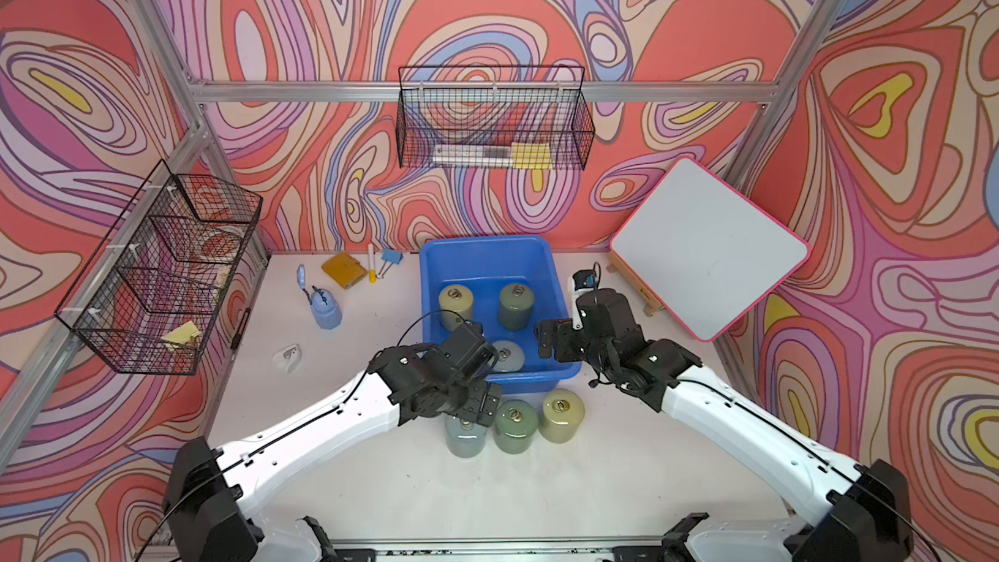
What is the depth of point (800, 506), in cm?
43.3
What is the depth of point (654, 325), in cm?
108.4
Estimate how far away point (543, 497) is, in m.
0.829
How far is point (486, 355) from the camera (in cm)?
58.8
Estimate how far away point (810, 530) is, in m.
0.436
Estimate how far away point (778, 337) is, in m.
0.940
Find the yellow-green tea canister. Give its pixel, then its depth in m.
(563, 409), 0.836 m
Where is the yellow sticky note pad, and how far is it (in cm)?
(346, 271), 117.3 cm
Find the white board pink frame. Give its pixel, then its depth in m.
(707, 254), 1.143 m
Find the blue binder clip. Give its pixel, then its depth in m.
(390, 257), 1.207 m
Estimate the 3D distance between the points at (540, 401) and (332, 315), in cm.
50.6
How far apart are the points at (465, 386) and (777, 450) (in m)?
0.378
